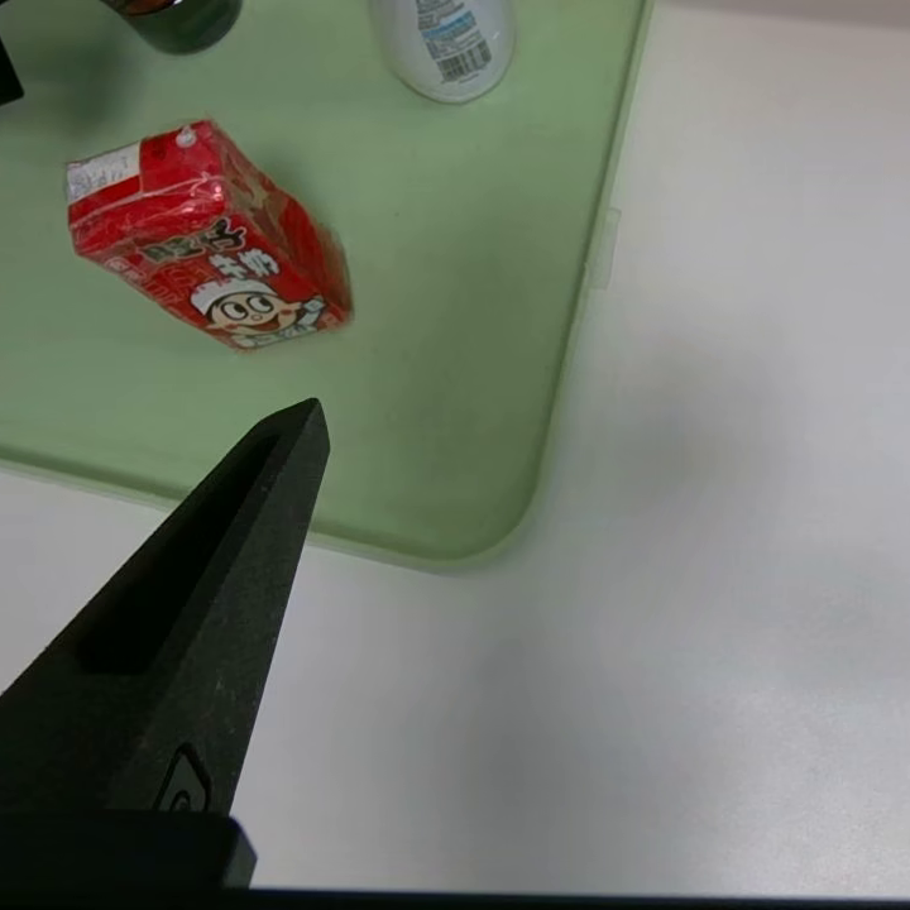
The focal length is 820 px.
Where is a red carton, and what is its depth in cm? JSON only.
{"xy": [186, 223], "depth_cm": 22.5}
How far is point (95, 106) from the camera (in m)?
0.334
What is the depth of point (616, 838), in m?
0.269
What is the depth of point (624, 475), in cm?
28.7
